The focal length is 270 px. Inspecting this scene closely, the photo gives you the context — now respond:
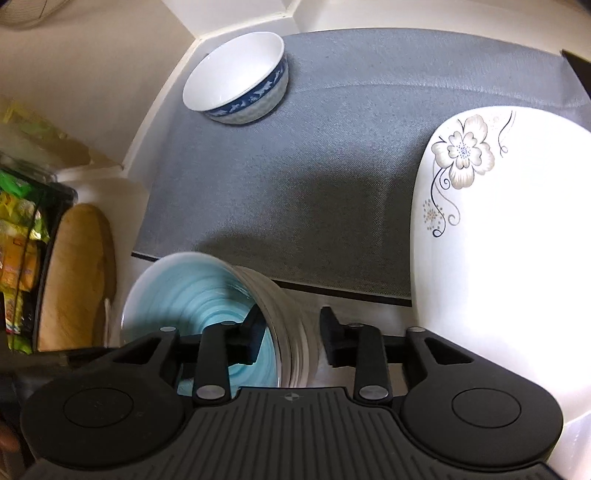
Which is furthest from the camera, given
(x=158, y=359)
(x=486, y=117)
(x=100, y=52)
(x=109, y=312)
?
(x=109, y=312)

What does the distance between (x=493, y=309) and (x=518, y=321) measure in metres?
0.026

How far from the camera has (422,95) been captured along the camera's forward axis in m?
0.209

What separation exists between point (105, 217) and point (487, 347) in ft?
1.566

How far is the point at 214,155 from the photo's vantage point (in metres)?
0.282

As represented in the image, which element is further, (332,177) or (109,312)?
(109,312)

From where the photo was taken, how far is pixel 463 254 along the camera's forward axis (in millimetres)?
154

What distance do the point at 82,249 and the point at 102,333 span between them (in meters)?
0.139

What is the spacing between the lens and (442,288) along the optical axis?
0.499 ft

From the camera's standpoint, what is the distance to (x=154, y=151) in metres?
0.293

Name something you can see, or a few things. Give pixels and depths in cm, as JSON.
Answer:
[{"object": "flowered plate", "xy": [498, 228], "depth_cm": 15.1}, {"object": "teal bowl", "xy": [206, 307], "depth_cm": 18.0}, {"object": "blue-rimmed bowl", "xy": [236, 77], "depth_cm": 27.2}]

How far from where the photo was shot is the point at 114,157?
10.15 inches

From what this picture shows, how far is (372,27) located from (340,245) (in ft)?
0.941

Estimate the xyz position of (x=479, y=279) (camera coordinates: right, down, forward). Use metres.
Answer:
(0.123, 0.019, 0.151)

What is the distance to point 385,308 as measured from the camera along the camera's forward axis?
0.609ft

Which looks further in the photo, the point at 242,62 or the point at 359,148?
the point at 242,62

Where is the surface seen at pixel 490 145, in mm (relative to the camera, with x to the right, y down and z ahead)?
(139, -73, 147)

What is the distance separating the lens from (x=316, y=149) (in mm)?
238
